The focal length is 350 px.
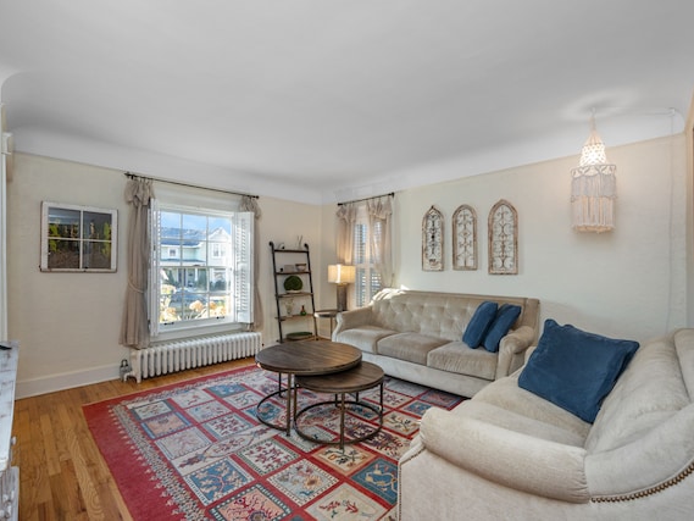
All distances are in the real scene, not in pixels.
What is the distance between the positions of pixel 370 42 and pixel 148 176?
325 centimetres

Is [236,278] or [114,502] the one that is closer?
[114,502]

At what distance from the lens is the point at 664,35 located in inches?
74.1

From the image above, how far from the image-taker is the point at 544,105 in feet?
9.00

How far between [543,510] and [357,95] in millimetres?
2665

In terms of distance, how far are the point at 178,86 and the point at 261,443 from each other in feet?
8.67

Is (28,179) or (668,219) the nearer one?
(668,219)

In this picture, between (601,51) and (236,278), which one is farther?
(236,278)

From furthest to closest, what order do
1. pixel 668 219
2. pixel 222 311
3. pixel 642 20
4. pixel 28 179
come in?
pixel 222 311 > pixel 28 179 > pixel 668 219 > pixel 642 20

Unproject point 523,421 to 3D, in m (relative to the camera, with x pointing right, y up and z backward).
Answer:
(0.92, -0.84, -1.76)

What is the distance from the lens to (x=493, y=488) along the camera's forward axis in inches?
44.9

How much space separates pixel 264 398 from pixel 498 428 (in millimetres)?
2560

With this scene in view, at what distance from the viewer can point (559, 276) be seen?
3.39 m

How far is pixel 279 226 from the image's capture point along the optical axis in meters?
5.42

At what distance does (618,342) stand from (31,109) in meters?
4.69

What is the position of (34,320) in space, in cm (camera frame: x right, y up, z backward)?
(-302, -58, -350)

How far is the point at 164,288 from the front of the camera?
4326 mm

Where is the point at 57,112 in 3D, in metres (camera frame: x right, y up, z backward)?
(-2.48, 1.27, -3.10)

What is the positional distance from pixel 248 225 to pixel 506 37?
151 inches

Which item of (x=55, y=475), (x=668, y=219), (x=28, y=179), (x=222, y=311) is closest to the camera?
(x=55, y=475)

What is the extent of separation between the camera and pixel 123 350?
4.00 m

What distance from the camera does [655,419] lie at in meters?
1.01

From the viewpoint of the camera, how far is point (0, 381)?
1615 mm
